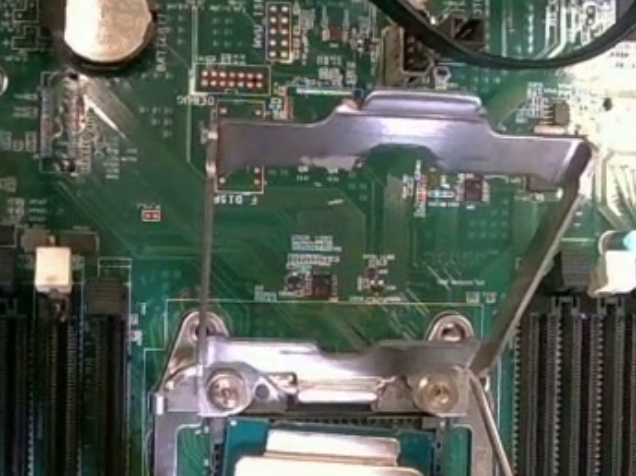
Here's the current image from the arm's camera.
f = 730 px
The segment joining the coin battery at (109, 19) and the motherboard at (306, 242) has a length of 6.3 centimetres.
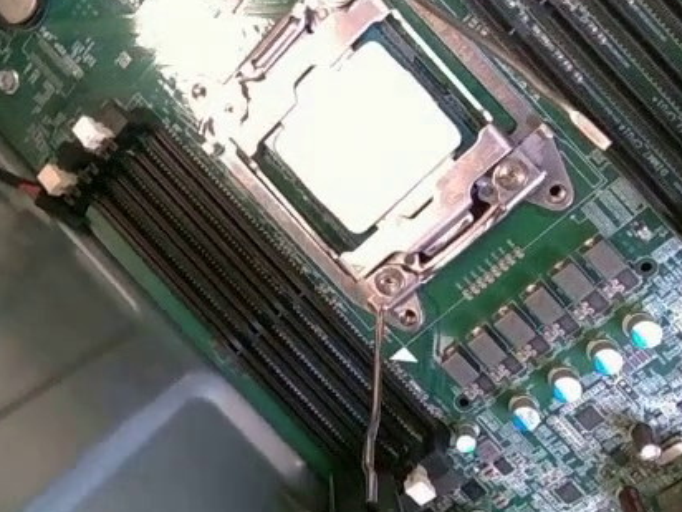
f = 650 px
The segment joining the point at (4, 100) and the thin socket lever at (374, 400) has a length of 15.8 centimetres.
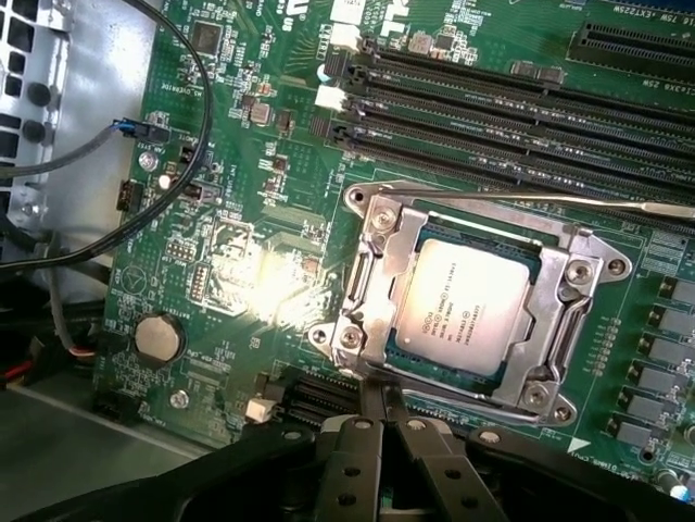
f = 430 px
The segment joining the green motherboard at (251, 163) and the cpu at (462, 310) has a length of 9.7 centimetres.
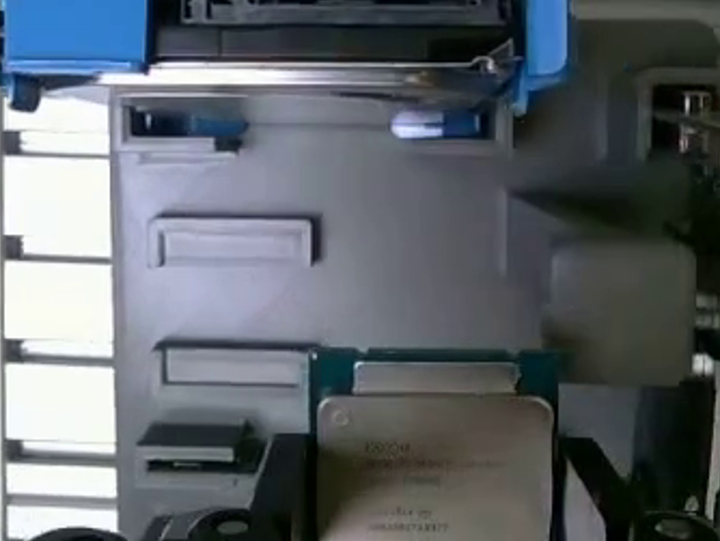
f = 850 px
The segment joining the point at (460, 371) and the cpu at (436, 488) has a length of 2.0 centimetres.
